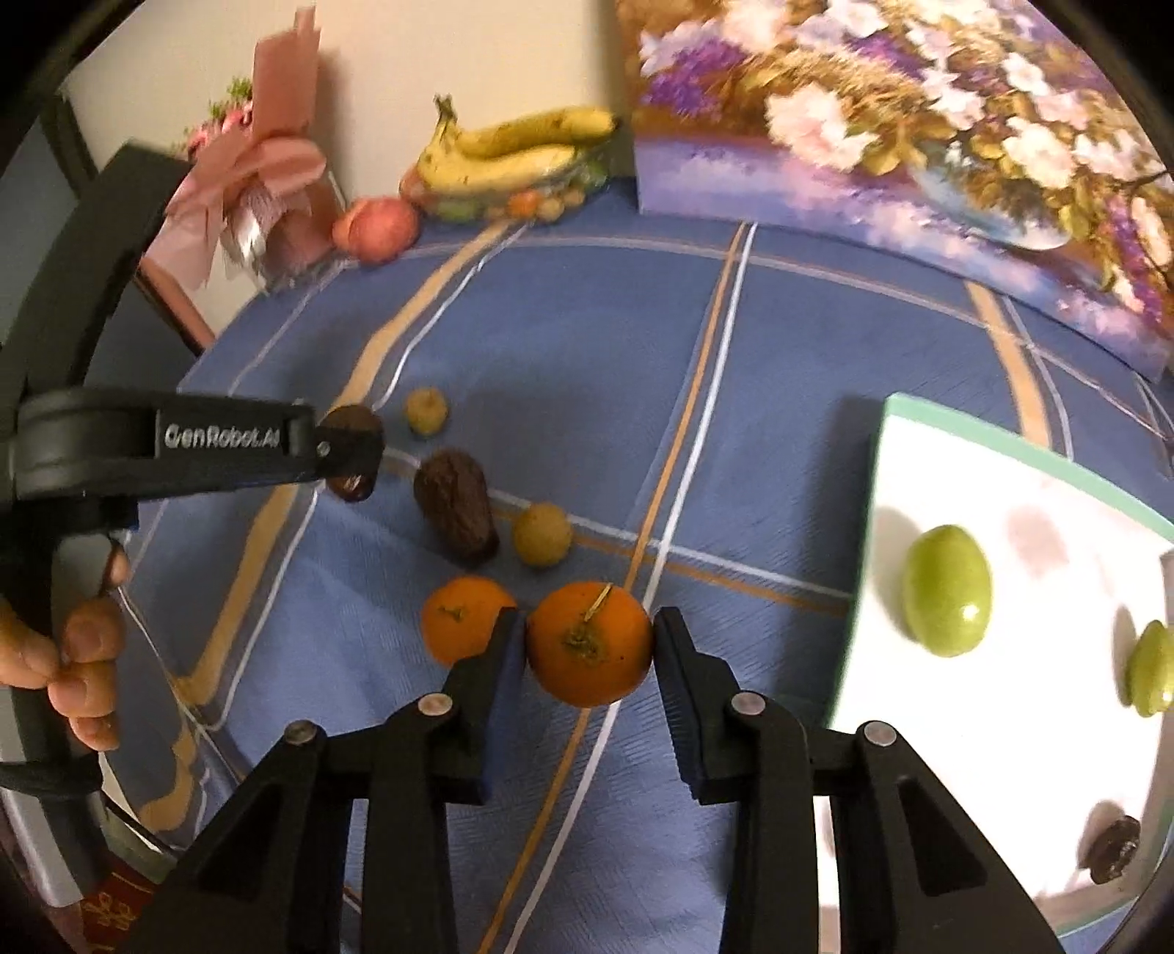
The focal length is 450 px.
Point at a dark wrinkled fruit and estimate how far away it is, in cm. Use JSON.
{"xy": [450, 488], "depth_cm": 19.4}
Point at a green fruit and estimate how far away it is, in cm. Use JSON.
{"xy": [947, 574], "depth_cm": 12.0}
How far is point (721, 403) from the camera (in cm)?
21.6
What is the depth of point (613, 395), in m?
0.232
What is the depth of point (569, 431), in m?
0.227
